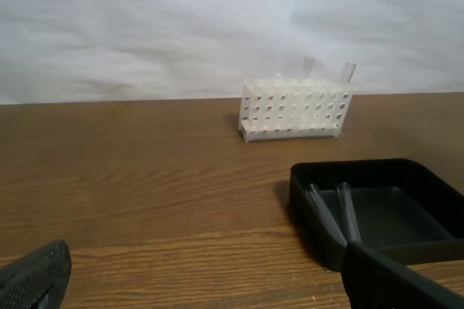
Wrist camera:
Prompt: What's the sideways correction so the jaws line up with the black plastic tray seen at (420, 222)?
A) left 10.0 in
B) right 10.0 in
Response: B) right 10.0 in

Prompt: How far must the end effector move forward until its tips are level with the black plastic tray seen at (420, 222)?
A) 3.8 in
B) 31.8 in
C) 7.8 in
D) 15.7 in
Response: C) 7.8 in

